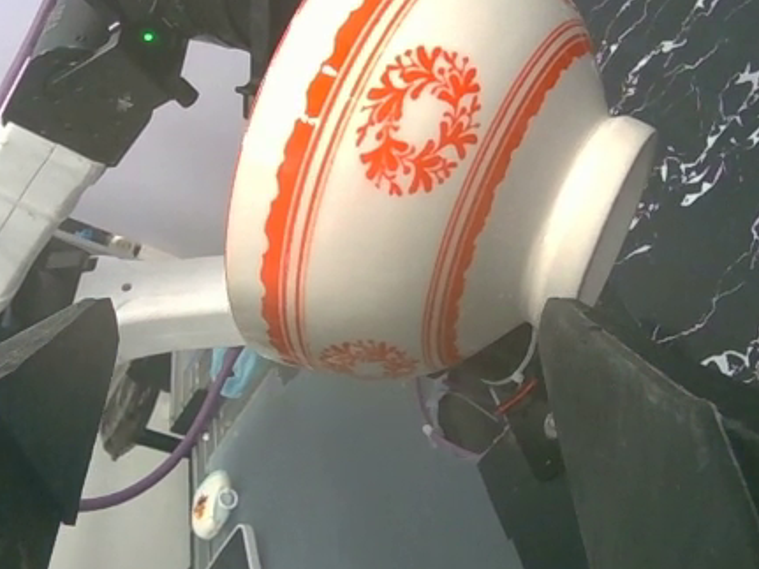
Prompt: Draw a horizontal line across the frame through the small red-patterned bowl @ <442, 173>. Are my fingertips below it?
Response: yes

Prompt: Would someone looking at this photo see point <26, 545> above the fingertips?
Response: no

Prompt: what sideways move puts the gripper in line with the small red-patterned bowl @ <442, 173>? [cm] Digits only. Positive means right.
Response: +2.6

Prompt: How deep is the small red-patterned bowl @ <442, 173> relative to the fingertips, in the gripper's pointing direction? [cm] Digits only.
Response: 1.0

